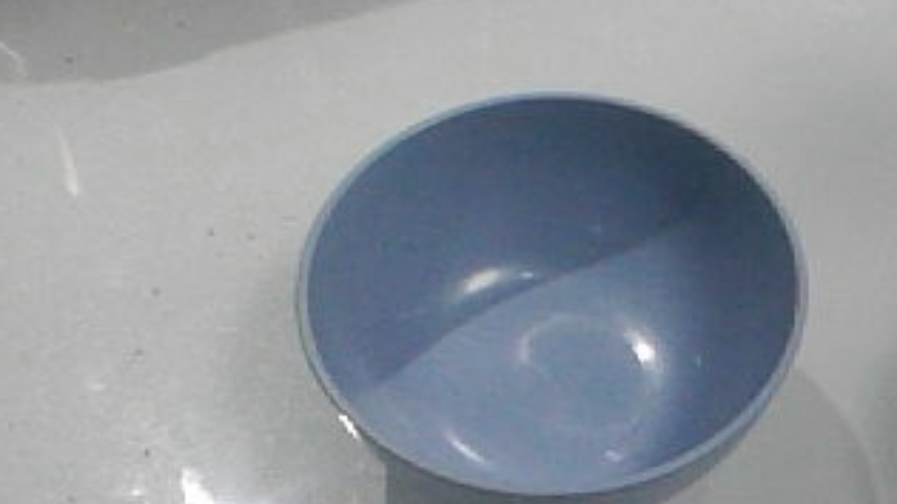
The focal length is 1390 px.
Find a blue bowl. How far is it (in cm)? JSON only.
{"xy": [553, 289], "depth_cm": 42.6}
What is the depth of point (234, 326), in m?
0.432
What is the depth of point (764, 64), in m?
0.492
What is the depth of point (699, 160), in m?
0.399
